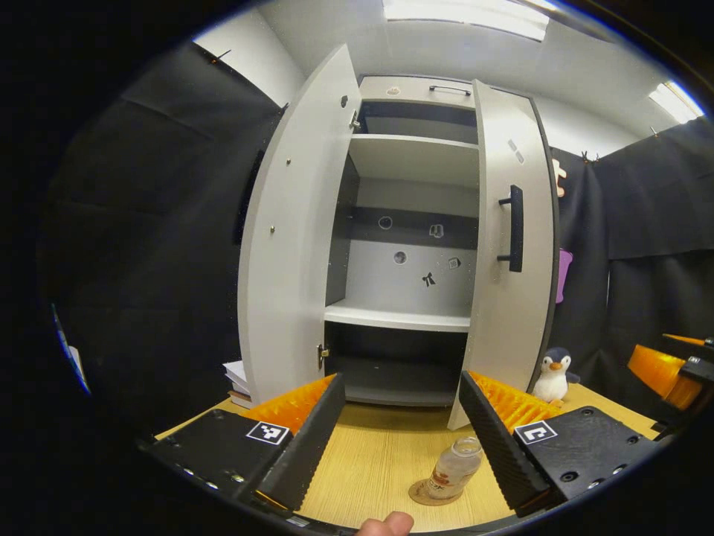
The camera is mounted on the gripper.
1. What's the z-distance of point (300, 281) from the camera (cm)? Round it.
Roughly 33 centimeters
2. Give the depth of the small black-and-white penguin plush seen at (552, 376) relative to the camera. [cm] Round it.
Roughly 43 centimeters
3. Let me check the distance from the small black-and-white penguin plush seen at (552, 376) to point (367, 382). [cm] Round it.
Roughly 52 centimeters
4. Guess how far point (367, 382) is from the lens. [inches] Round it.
Roughly 20 inches
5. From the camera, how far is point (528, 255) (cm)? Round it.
Roughly 33 centimeters
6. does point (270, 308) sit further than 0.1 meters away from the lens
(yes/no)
Yes
